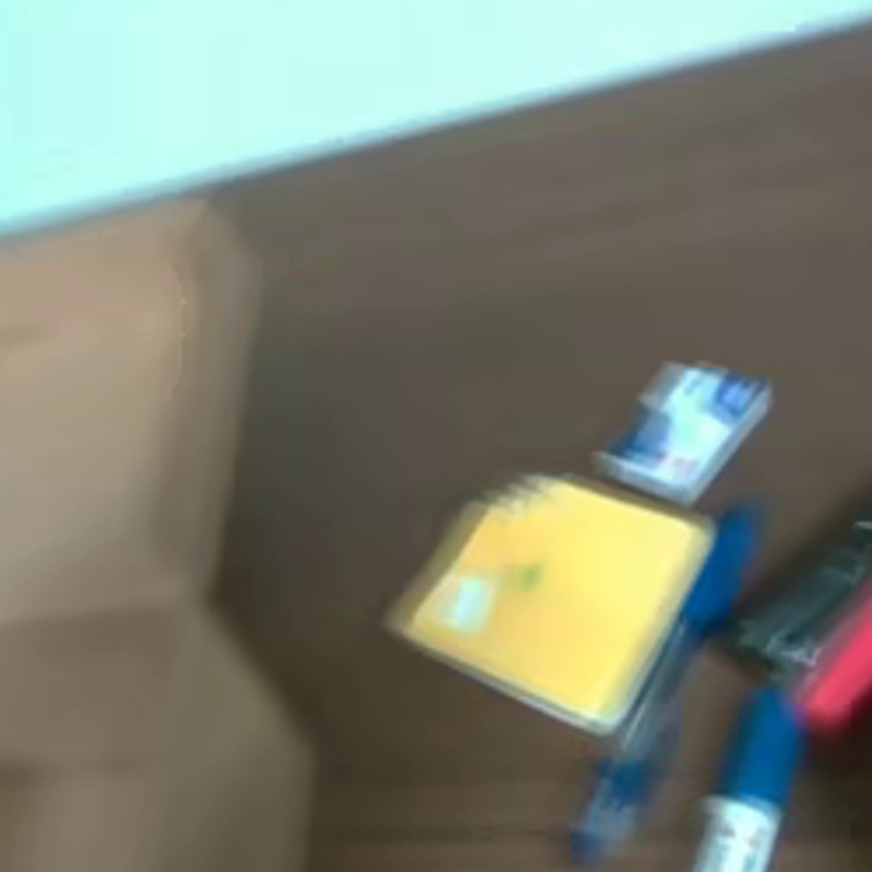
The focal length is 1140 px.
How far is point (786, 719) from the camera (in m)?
0.336
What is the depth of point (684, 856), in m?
0.332
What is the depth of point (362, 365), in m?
0.510
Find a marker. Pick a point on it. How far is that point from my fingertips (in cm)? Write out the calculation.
Where the fingertips would meet: pixel (334, 851), depth: about 9.5 cm
Marker: pixel (639, 754), depth: about 35.0 cm
Forward = object depth - fingertip depth = 35.0 - 9.5 = 25.5 cm
Right of the fingertips: about 9.4 cm
Down from the fingertips: about 6.4 cm
Total distance = sqrt(forward^2 + right^2 + down^2) = sqrt(25.5^2 + 9.4^2 + 6.4^2) = 27.9 cm
